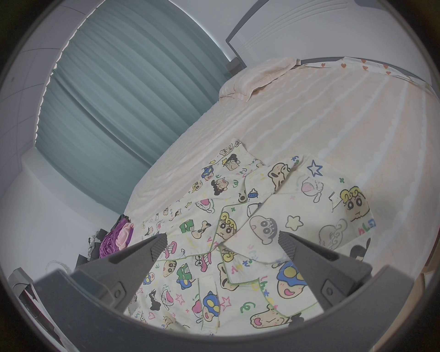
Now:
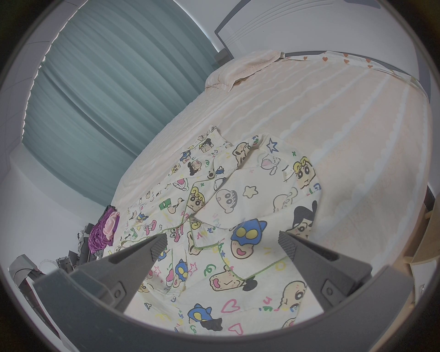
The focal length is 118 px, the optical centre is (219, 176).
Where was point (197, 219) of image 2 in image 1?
[228, 248]
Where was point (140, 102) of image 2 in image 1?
[154, 112]
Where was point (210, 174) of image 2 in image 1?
[242, 197]
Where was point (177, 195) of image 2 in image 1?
[201, 217]
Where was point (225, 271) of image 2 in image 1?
[268, 310]
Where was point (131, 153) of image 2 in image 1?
[146, 162]
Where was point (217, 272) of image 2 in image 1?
[259, 312]
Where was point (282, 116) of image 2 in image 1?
[316, 131]
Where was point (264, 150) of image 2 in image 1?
[304, 173]
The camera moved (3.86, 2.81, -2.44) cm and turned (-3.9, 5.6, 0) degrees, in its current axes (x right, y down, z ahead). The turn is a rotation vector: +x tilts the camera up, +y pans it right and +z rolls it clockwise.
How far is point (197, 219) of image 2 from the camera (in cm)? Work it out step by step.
Match in image 1: (228, 248)
Lens distortion: too large to triangulate
Depth ≈ 21.1 cm
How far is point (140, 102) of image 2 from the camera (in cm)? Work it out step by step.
Match in image 1: (154, 112)
Lens distortion: too large to triangulate
Depth ≈ 113.1 cm
